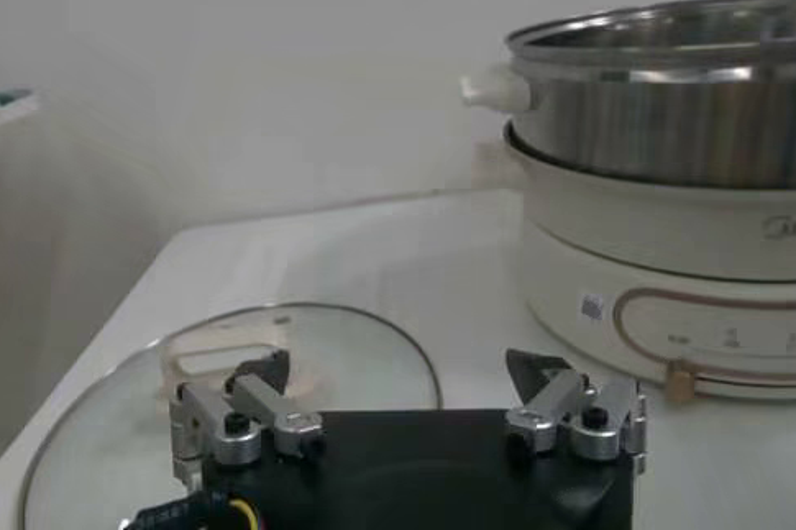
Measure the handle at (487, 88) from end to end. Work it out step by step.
Actual size ≈ 4.7 cm
Endpoints: (462, 88), (529, 88)
Apparent size = 529 − 462 = 67 px
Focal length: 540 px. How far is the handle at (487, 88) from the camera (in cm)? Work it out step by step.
Distance = focal length × actual size / apparent size = 540 × 4.7 / 67 = 37.9 cm
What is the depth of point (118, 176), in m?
0.729
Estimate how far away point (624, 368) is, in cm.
35.9
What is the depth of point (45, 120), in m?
0.697
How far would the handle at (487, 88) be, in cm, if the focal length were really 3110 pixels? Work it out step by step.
Distance = focal length × actual size / apparent size = 3110 × 4.7 / 67 = 218.2 cm
